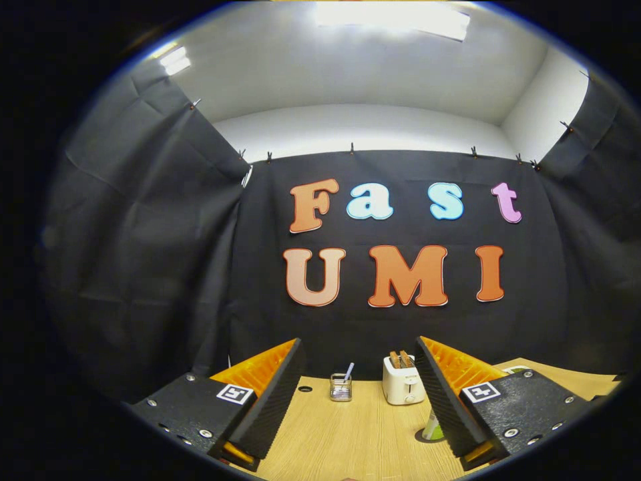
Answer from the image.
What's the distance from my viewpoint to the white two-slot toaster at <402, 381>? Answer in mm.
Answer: 475mm
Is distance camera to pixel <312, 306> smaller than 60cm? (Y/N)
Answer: N
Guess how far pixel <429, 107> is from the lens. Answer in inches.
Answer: 84.8in
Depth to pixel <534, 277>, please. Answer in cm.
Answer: 70.2cm
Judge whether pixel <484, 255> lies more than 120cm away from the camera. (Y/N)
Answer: N
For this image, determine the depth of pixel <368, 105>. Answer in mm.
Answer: 2354mm
